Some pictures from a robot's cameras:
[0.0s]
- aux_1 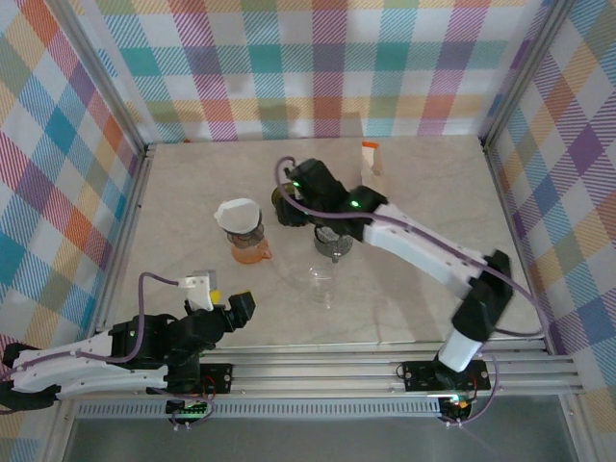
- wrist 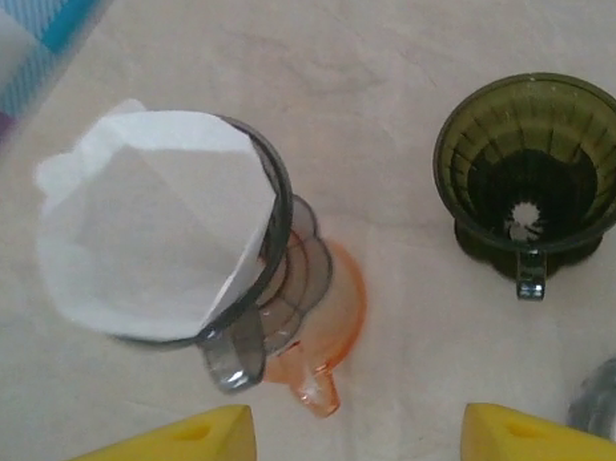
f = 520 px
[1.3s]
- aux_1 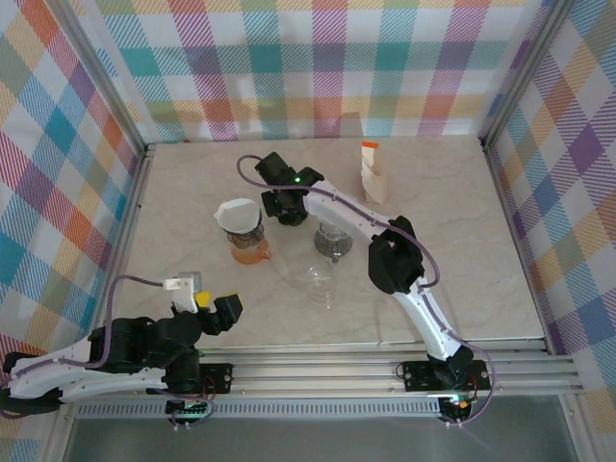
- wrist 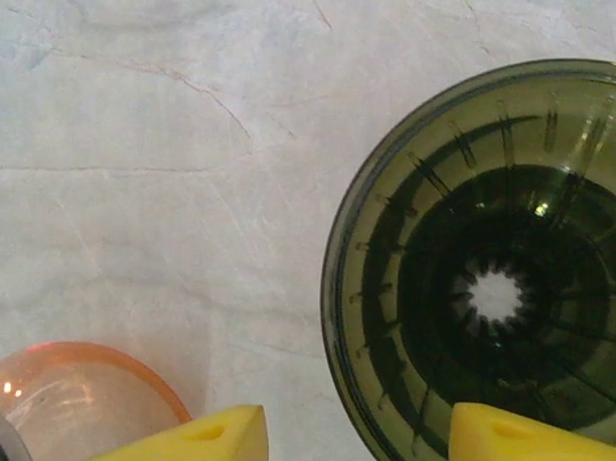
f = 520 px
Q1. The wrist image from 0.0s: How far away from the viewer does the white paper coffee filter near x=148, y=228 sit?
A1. 235 mm

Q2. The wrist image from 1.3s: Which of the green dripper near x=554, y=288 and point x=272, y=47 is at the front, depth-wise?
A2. the green dripper near x=554, y=288

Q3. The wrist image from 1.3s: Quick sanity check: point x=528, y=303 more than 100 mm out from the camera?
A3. yes

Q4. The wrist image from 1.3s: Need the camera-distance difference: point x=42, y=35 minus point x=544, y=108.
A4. 109 mm

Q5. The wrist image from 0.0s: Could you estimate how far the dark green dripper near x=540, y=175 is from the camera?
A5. 319 mm

